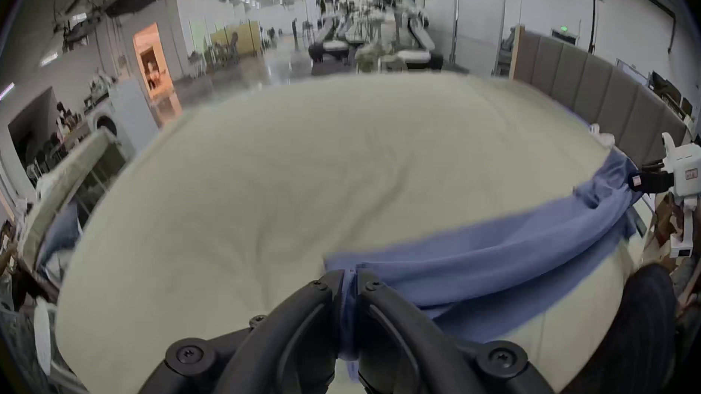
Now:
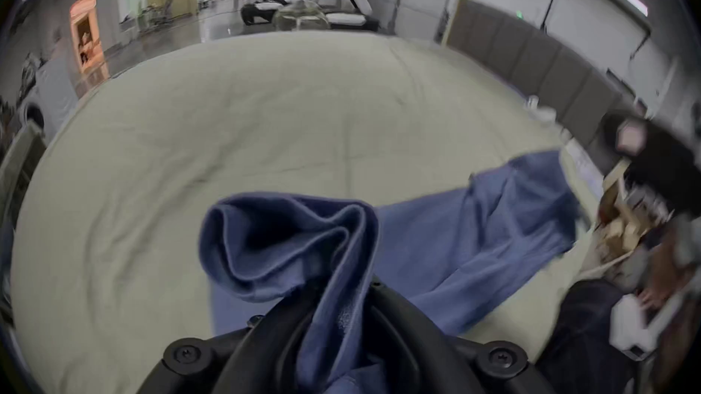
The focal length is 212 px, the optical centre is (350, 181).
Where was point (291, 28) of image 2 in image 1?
[371, 70]
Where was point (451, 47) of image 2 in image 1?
[520, 81]
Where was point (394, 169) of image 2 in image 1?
[518, 192]
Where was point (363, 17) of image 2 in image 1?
[428, 53]
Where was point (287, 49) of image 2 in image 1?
[397, 93]
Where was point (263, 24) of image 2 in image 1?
[333, 63]
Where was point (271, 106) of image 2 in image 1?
[419, 144]
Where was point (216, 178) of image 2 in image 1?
[406, 197]
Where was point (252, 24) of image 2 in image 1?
[320, 62]
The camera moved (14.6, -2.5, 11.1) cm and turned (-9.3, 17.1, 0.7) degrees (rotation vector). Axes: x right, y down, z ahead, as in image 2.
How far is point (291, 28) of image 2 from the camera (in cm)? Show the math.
Same point in image 1: (371, 70)
Lens distortion: too large to triangulate
Depth: about 111.3 cm
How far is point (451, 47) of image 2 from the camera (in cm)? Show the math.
Same point in image 1: (520, 81)
Lens distortion: too large to triangulate
Depth: about 98.1 cm
